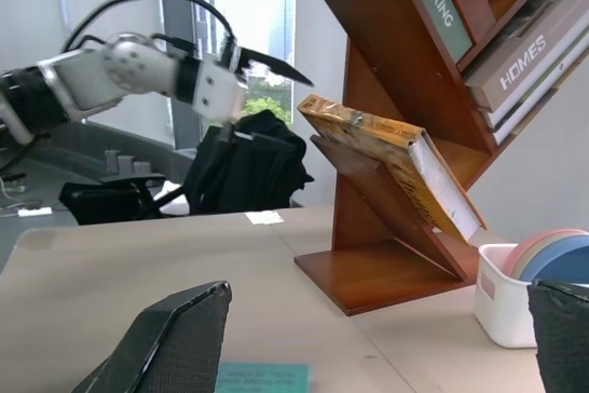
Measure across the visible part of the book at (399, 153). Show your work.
Actual span ~ 19.8 cm
Endpoints: (336, 102), (484, 223)
Span in the image = sqrt((484 - 336)**2 + (223 - 102)**2) = 191 px
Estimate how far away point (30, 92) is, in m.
0.397
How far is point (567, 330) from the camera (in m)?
0.084
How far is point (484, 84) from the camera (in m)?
0.440
